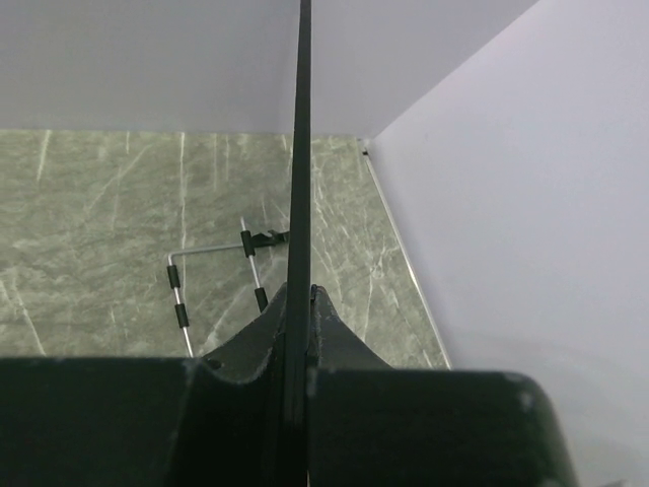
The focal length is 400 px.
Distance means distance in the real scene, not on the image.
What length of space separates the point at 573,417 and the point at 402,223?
0.397 meters

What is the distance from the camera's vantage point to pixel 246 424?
0.170ft

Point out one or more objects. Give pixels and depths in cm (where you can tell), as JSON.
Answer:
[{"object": "whiteboard", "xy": [301, 142]}, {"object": "counter", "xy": [91, 203], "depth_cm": 42.5}]

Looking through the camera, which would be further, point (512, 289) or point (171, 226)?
point (512, 289)

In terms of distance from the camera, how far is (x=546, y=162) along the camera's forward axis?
0.540 metres

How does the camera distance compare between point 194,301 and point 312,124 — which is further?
point 312,124

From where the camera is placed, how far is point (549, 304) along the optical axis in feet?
1.865

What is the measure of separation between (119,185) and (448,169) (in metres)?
0.489

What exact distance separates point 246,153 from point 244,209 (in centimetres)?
9.1

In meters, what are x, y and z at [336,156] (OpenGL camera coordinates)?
(0.022, 0.152, -0.678)

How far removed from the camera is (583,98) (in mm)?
496

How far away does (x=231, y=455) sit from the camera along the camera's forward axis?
0.045 metres

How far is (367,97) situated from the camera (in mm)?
611

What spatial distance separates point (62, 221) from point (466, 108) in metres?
0.567

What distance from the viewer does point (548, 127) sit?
53.1cm

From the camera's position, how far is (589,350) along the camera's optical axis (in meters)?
0.537

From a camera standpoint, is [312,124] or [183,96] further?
[312,124]

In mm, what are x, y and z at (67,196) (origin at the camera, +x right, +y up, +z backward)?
(-269, 52, -413)
